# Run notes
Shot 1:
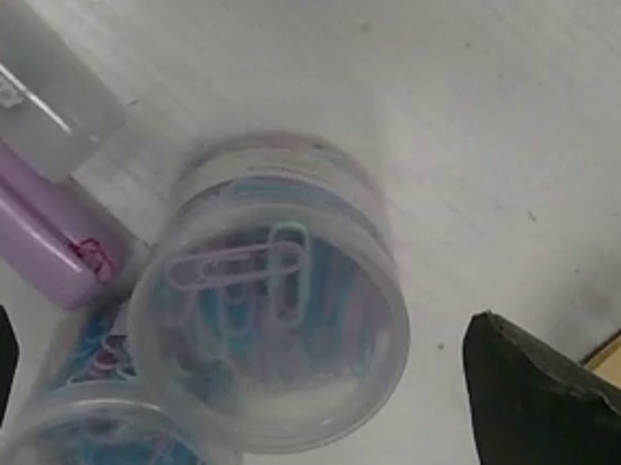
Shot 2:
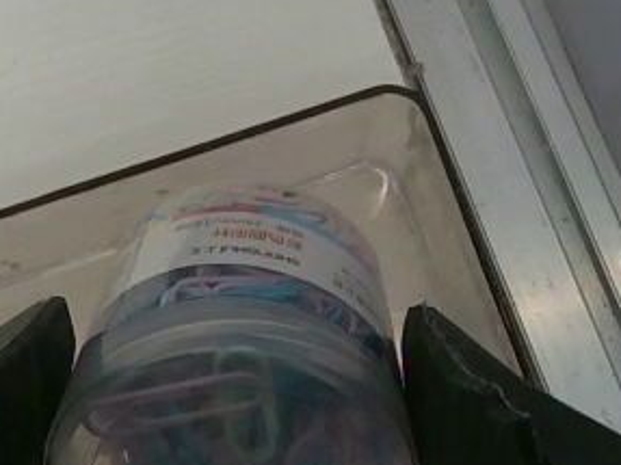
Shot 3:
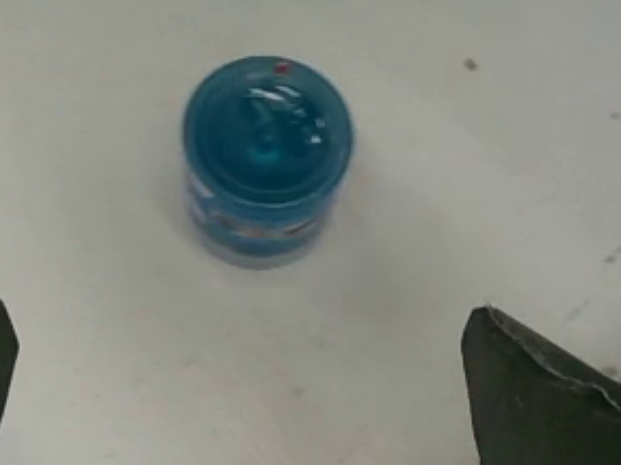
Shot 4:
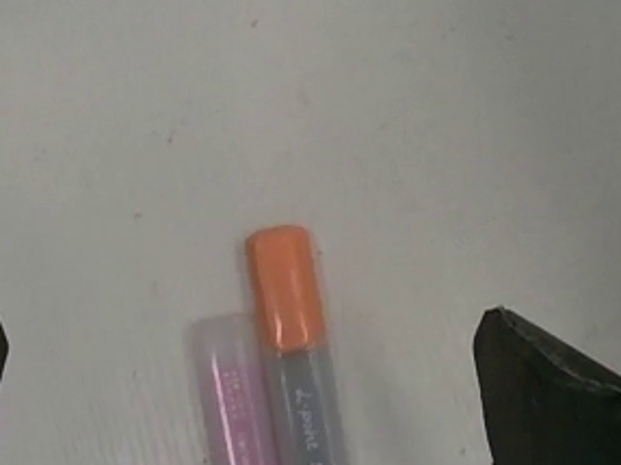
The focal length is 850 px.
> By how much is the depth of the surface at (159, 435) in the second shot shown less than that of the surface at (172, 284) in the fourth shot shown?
194 millimeters.
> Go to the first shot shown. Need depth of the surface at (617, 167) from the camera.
218 millimeters.
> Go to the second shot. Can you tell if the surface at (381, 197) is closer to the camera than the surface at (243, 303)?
No.
